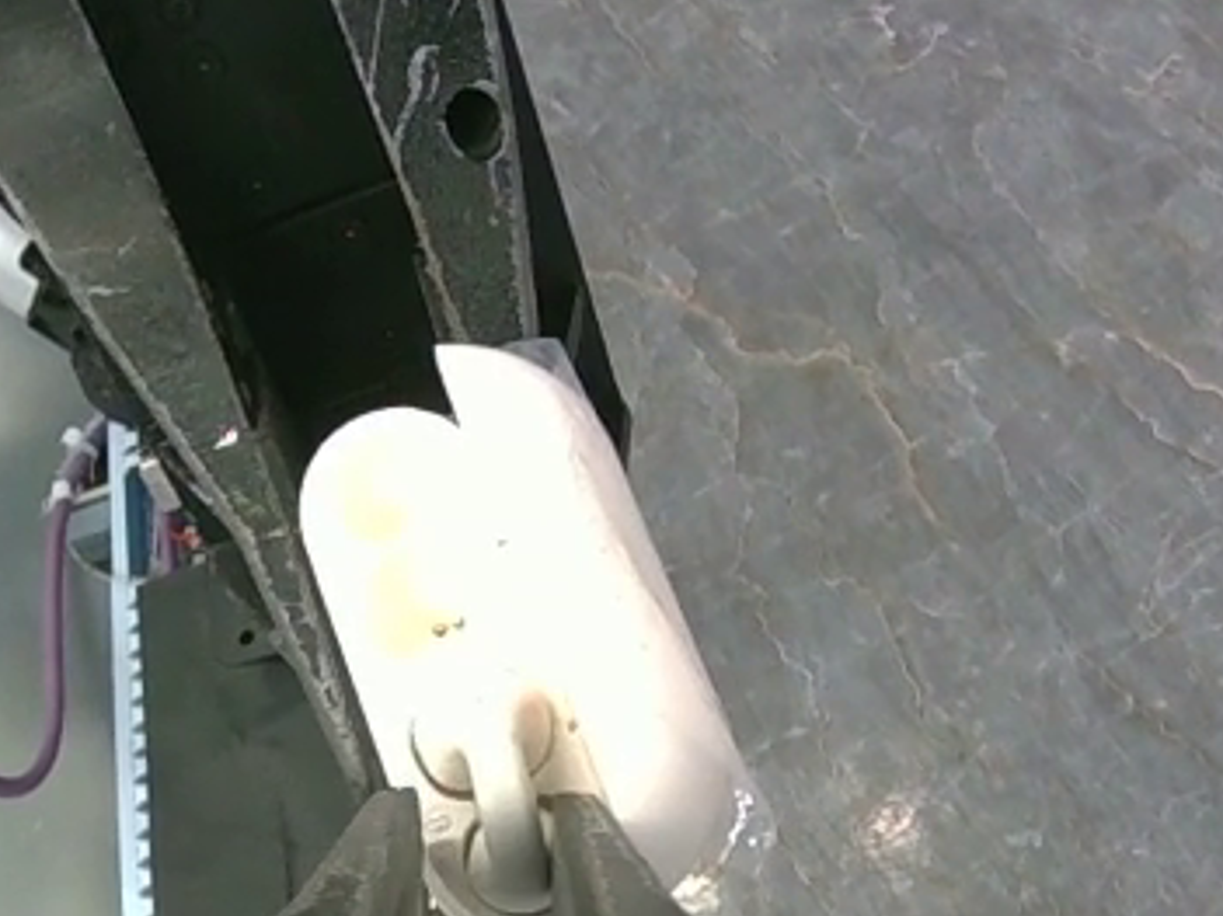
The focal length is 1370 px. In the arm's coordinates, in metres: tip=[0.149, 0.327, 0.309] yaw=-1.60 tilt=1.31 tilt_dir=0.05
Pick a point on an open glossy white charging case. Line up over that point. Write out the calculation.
Open glossy white charging case: pixel (506, 586)
Going straight down, the gripper lands at: (488, 830)
Offset right in the image: about 0.004 m
Offset up in the image: about 0.027 m
Image right, in the arm's axes = (cos(yaw), sin(yaw)) = (cos(-1.60), sin(-1.60)) = (-0.029, -1.000)
Image up, in the arm's axes = (-sin(yaw), cos(yaw)) = (1.000, -0.029)
Move = offset right * image right + offset up * image up = 0.004 * (-0.029, -1.000) + 0.027 * (1.000, -0.029) = (0.027, -0.005) m
Target = tip + move = (0.149, 0.327) + (0.027, -0.005) = (0.176, 0.322) m
Length of the move = sqrt(0.027^2 + (-0.005)^2) = 0.027 m
Lined up already (within 0.02 m)? 0.027 >= 0.02, so no
